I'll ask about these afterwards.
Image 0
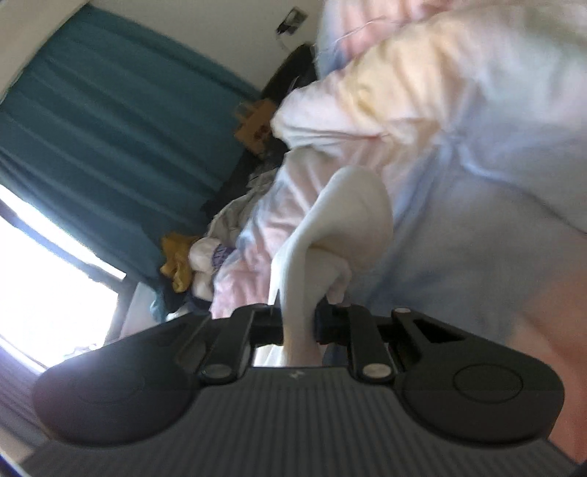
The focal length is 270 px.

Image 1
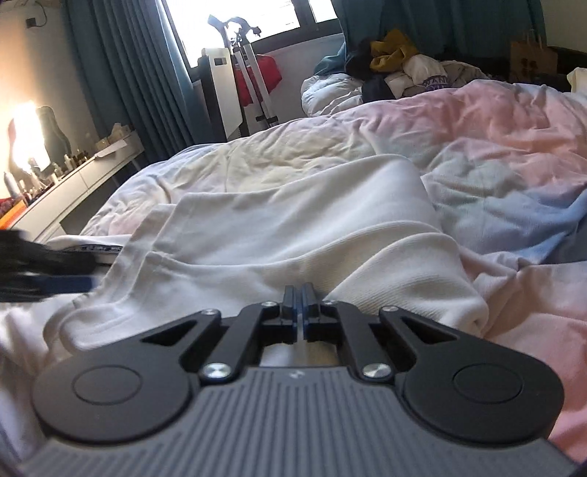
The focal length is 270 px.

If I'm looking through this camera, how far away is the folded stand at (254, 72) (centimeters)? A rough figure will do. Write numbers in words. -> One hundred thirteen centimetres.
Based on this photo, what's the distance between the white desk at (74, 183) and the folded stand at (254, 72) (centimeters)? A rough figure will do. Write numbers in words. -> One hundred eight centimetres.
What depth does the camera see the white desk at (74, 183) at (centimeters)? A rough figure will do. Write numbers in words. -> One hundred four centimetres.
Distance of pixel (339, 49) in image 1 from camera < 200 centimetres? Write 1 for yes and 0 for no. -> 1
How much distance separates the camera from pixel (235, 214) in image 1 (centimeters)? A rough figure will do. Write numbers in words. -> Twenty-three centimetres.
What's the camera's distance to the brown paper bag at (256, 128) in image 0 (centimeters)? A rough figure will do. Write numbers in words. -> One hundred thirty-seven centimetres.
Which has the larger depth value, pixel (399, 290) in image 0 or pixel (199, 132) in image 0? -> Pixel (199, 132) in image 0.
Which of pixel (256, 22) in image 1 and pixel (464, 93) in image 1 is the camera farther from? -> Pixel (256, 22) in image 1.
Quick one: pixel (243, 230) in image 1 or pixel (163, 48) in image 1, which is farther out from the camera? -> Pixel (163, 48) in image 1.
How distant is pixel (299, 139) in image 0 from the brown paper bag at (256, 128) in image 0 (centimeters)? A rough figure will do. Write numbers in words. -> Eighty-nine centimetres.
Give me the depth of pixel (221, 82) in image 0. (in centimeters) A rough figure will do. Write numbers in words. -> One hundred fifty-six centimetres.
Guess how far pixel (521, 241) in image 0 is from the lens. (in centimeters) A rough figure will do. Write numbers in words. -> Sixteen centimetres.
